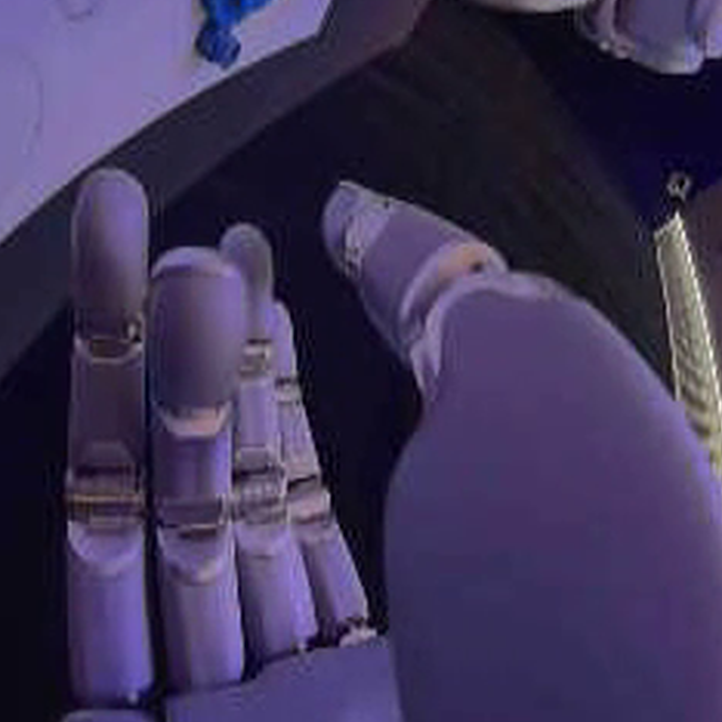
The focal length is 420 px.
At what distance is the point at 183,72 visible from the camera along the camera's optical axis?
19.6 cm

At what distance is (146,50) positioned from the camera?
0.162 m

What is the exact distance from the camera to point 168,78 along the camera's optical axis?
18.9cm

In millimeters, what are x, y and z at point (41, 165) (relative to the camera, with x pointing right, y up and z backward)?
(-139, 71, -145)

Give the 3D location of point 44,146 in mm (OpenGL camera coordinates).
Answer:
(-135, 75, -141)

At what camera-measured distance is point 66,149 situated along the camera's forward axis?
0.154 m

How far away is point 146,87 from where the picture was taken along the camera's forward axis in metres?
0.179

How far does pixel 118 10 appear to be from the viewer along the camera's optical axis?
5.24 inches

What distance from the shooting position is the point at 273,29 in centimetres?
25.1

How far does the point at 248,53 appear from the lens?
247 mm

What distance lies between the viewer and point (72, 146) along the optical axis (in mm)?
156
